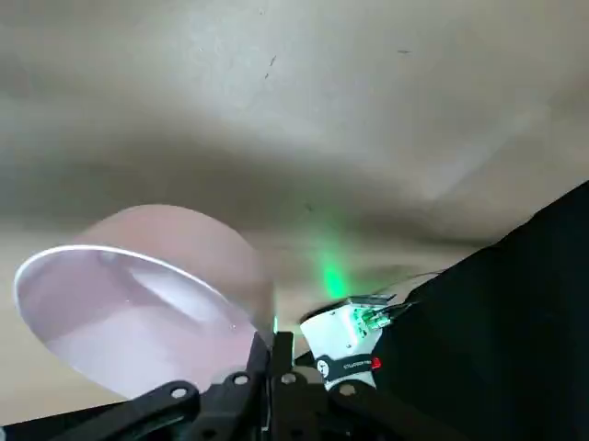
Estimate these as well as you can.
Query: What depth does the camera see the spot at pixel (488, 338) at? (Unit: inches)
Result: 27.0 in.
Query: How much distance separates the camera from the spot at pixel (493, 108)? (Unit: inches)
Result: 14.0 in.
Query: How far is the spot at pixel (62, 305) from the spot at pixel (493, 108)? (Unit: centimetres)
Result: 39.4 cm.
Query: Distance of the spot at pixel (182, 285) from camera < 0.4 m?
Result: Yes.
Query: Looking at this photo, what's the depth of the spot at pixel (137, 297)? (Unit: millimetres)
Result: 205 mm.
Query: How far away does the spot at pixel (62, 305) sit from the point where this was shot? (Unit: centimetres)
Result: 16.7 cm.
